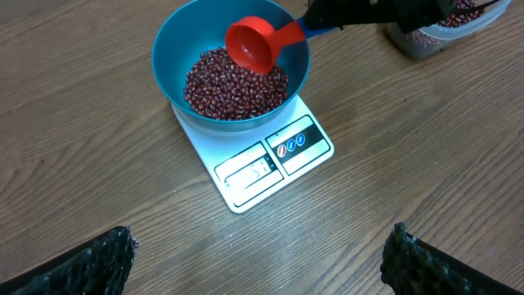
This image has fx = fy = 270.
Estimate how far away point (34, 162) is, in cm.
33.4
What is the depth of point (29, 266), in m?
0.293
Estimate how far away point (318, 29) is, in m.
0.245
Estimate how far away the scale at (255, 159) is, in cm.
35.0
